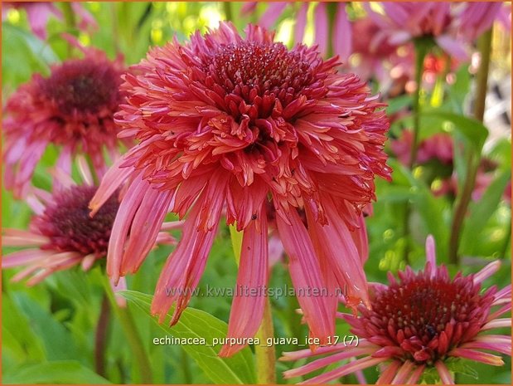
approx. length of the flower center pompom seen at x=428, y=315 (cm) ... 3.5
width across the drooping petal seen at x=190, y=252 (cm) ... 0.8
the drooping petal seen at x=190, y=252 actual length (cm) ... 4.1
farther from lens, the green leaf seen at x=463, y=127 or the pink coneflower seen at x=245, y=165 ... green leaf
